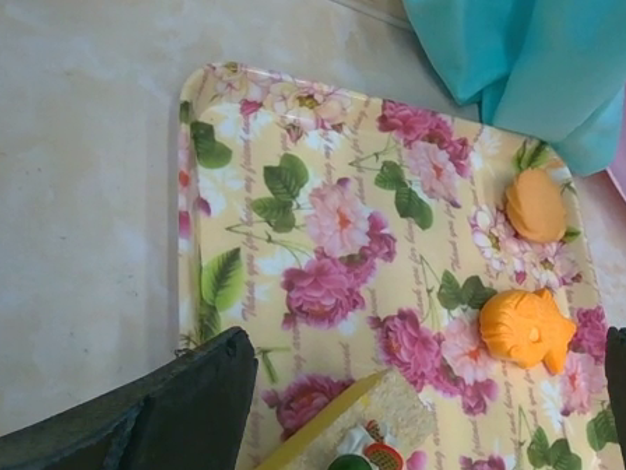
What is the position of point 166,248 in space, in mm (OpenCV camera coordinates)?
(-51, 5, 231)

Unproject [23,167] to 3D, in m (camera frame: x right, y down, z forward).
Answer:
(-0.094, -0.022, 0.222)

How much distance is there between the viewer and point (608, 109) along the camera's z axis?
0.876ft

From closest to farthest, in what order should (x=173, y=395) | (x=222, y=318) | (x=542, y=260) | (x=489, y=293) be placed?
1. (x=173, y=395)
2. (x=222, y=318)
3. (x=489, y=293)
4. (x=542, y=260)

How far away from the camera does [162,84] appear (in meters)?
0.256

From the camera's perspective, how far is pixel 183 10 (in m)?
0.273

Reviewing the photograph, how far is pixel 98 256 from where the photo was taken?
22.0 centimetres

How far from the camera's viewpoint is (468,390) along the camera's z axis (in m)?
0.255

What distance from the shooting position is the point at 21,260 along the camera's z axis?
21.1cm

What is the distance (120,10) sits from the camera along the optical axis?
0.855ft

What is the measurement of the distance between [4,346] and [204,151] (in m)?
0.097

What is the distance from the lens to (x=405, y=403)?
20.4 cm

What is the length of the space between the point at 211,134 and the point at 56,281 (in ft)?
0.265

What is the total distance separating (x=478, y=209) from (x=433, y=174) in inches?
1.17

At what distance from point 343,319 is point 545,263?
0.426 ft

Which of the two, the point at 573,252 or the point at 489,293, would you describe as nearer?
the point at 489,293

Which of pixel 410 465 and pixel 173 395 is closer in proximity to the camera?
pixel 173 395

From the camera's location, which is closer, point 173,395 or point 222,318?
point 173,395

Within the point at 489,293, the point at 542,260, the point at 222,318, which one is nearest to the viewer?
the point at 222,318

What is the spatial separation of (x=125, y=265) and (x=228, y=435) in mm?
105

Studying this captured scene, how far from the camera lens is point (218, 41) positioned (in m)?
0.275

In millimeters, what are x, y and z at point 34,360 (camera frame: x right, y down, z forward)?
(-83, 39, 201)

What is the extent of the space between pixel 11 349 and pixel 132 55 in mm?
120
